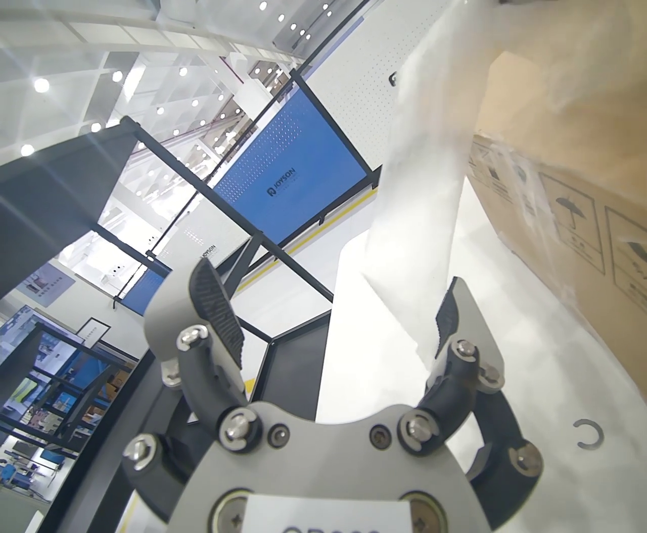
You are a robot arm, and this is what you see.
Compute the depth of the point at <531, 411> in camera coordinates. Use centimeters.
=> The camera is 16.9 centimeters from the point at <531, 411>.
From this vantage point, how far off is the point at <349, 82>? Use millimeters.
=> Depth: 1858 millimeters.
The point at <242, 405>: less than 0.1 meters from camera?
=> Yes
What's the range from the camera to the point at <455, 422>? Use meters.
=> Estimated at 0.062 meters.
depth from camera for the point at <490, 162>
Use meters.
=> Close to 0.161 meters.
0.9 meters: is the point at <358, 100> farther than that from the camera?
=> Yes
